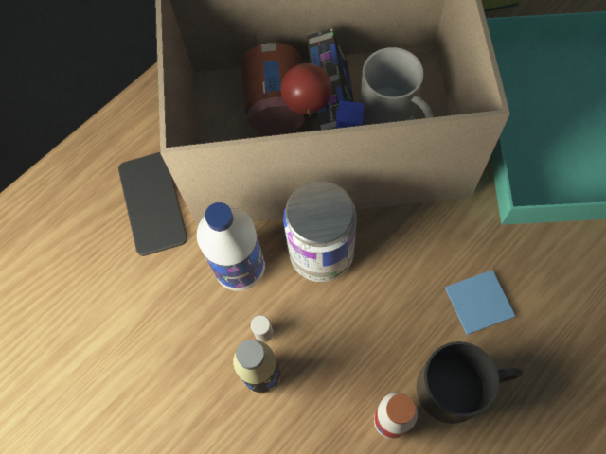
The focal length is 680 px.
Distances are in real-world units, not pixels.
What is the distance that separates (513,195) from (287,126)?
32.8 cm

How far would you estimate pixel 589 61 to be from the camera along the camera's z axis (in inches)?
39.66

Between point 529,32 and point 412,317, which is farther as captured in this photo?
point 529,32

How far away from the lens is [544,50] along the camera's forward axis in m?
1.02

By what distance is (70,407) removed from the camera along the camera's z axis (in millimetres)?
855

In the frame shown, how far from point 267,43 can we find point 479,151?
33.2 centimetres

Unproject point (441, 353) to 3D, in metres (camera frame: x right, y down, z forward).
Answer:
(0.168, 0.153, 0.822)

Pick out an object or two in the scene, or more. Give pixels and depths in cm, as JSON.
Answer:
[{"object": "cylinder", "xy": [261, 328], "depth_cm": 83.2}, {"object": "phone", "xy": [151, 204], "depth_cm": 94.5}, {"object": "bottle", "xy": [257, 366], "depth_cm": 72.8}, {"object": "block", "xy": [349, 114], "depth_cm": 85.5}]

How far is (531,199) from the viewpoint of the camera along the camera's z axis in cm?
93.0

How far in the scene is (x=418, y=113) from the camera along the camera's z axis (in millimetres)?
987

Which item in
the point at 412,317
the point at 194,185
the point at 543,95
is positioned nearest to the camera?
the point at 194,185

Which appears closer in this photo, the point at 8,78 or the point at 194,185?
the point at 194,185

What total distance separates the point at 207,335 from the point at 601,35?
73.1 cm

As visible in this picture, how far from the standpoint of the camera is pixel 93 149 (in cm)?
99.0

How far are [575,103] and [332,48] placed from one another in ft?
1.19

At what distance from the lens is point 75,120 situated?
1.91m

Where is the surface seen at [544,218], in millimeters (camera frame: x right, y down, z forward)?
(323, -11, 908)

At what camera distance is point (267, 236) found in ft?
3.05
